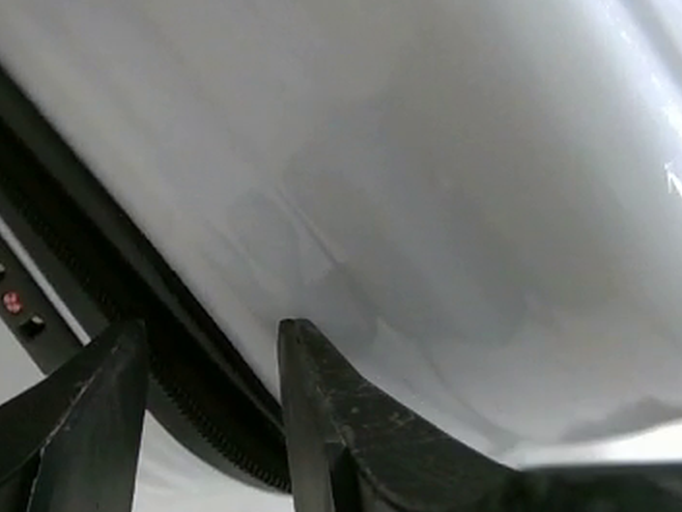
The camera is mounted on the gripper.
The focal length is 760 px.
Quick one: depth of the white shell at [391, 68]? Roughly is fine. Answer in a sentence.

I'd estimate 12 cm.

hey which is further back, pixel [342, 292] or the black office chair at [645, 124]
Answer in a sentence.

I don't see the black office chair anywhere in the frame.

